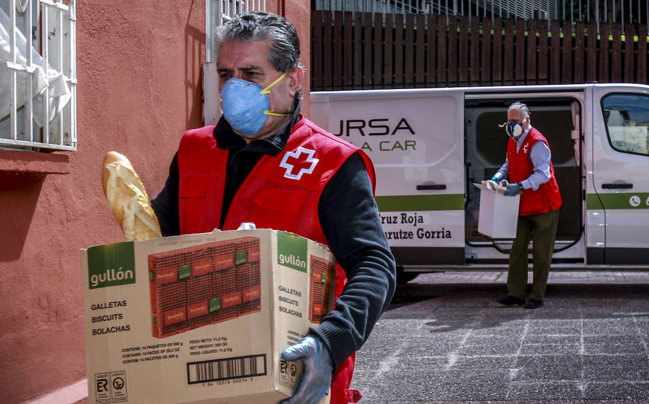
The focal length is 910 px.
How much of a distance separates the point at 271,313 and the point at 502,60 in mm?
14399

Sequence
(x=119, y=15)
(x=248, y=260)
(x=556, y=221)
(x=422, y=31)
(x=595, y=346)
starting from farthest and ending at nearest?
(x=422, y=31) > (x=556, y=221) > (x=595, y=346) > (x=119, y=15) > (x=248, y=260)

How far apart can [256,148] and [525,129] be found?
6653 millimetres

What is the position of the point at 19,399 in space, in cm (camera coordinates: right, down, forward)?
(-134, 87, 394)

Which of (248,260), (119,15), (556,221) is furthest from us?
(556,221)

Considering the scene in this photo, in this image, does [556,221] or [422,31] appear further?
[422,31]

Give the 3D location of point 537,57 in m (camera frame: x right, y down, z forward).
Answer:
(3.66, -2.49, 15.84)

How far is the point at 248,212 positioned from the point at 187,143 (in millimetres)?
324

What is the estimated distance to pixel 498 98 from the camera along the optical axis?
954cm

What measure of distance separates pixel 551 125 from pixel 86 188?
291 inches

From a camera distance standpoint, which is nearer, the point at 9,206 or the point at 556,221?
the point at 9,206

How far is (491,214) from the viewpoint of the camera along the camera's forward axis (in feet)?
29.1

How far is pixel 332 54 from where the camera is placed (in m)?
15.8

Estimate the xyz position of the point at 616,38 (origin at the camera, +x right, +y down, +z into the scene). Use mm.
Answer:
(4929, -2765, 15543)

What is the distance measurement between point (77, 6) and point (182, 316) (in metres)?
2.97

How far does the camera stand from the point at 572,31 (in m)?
15.7

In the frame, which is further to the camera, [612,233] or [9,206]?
[612,233]

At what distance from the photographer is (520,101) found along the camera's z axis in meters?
9.68

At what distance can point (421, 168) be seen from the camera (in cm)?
958

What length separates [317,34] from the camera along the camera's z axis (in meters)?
15.8

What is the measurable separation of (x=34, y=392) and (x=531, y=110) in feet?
24.1

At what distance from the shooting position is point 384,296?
85.5 inches

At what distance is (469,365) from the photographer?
6.37 metres
